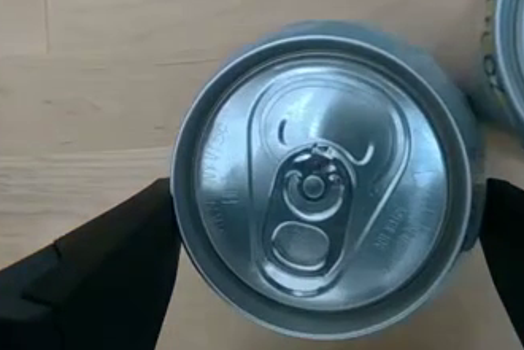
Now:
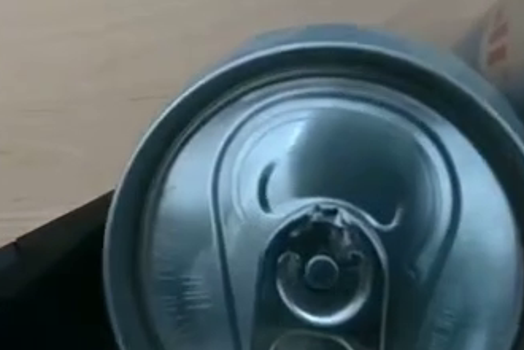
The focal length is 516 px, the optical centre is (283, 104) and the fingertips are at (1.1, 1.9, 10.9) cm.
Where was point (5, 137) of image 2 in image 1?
[57, 91]
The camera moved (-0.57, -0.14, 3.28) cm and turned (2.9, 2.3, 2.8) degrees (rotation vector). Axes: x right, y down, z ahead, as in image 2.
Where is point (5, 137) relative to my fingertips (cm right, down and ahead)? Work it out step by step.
Match in image 1: (57, 91)
Lens distortion: small
Corrected for the turn = (57, 91) rotated by (-2.9, -2.3, -2.8) degrees = (32, 129)
Disparity in x = 32 - 5 = 27 px
Pixels from centre = 32 - 283 = -251 px
Depth = (focal length × move right - pixels from centre × move ahead) / disparity = (516 × (-0.57) - (-251) × 3.28) / 27 = (-294.12 - (-823.28)) / 27 = 529.16 / 27 = 19.6 cm
Right of the camera = (x - centre x) × depth / focal length = (5 - 283) × 19.6 / 516 = -10.6 cm
Down from the camera = (y - centre y) × depth / focal length = (137 - 104) × 19.6 / 516 = 1.3 cm
Offset = (right, down, depth) - fingertips = (-10.6, 1.3, 19.6) - (1.1, 1.9, 10.9) = (-11.7, -0.6, 8.7) cm
Would closing now pinch that exact spot? no
